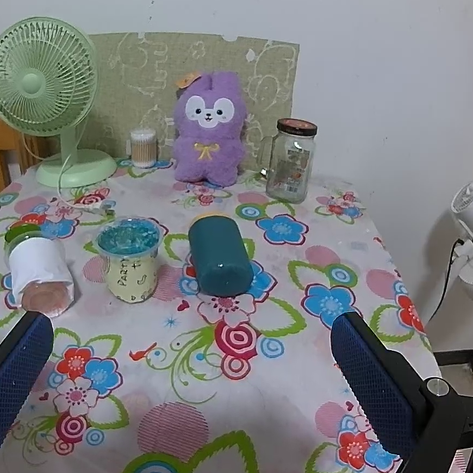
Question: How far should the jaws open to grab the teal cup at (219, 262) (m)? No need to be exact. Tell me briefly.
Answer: Edge to edge, the teal cup at (219, 262) spans 0.07 metres.

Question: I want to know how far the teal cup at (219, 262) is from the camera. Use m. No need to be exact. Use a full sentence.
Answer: The teal cup at (219, 262) has a depth from the camera of 0.36 metres.

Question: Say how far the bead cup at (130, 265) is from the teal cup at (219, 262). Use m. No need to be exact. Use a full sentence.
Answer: The distance of the bead cup at (130, 265) from the teal cup at (219, 262) is about 0.10 metres.

